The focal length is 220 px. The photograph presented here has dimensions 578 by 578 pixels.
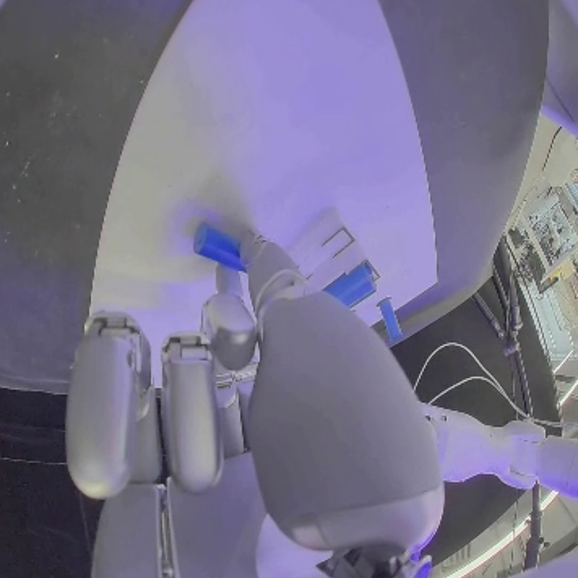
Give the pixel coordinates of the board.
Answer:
[304,125]

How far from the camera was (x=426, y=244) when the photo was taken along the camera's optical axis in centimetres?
21.0

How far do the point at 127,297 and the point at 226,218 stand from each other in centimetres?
8.5

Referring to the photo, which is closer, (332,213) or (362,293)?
(332,213)

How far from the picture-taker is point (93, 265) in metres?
0.101

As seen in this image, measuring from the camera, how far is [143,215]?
93 millimetres

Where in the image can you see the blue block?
[351, 281]

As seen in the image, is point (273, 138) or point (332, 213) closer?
point (273, 138)

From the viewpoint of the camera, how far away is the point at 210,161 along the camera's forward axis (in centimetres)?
8.8

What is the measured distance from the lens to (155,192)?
0.087 m

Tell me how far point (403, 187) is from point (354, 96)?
0.241 feet

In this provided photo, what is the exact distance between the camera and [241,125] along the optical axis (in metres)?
0.082

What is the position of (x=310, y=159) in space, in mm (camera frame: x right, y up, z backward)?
(11, 53, -105)

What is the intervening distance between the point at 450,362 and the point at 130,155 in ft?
2.766

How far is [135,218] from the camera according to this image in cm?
9.2

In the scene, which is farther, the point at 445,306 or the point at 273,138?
the point at 445,306

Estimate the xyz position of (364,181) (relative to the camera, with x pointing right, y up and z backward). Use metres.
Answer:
(0.046, 0.053, -0.125)

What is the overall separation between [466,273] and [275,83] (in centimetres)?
46.4

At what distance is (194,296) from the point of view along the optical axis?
0.152 metres
